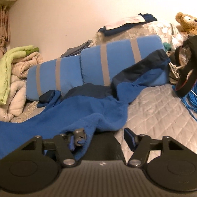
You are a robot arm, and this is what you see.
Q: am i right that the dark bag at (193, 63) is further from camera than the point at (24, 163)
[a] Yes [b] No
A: a
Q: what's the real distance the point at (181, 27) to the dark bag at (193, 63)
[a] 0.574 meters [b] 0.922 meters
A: a
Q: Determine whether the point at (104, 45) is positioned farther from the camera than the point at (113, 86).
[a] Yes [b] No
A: a
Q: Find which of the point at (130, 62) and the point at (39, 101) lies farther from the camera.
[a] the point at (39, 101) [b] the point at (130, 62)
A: a
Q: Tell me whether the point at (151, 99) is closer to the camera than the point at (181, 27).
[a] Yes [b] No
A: a
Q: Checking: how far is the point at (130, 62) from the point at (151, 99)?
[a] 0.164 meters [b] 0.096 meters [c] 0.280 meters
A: c
